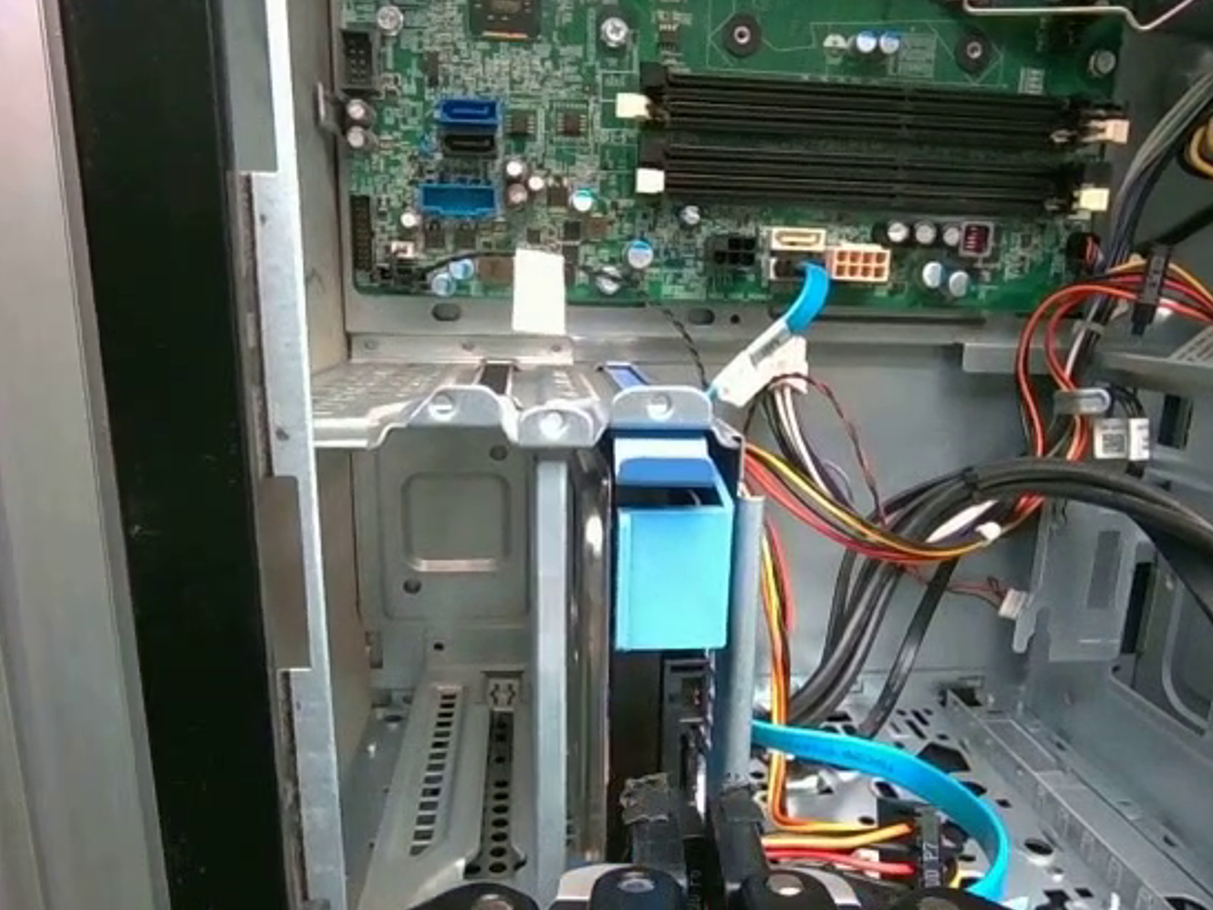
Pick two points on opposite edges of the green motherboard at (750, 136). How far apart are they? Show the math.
True size ~ 22.7 cm
Endpoints: (346, 136), (1079, 136)
Size in the image = 1079 - 346 = 733 px
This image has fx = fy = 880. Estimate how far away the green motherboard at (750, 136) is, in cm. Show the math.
Depth = focal length * true size / size in the image = 880 * 22.7 / 733 = 27.3 cm
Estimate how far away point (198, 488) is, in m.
0.127
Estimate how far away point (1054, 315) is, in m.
0.282
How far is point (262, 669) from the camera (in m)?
0.135
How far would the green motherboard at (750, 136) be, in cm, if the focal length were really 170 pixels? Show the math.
Depth = focal length * true size / size in the image = 170 * 22.7 / 733 = 5.3 cm
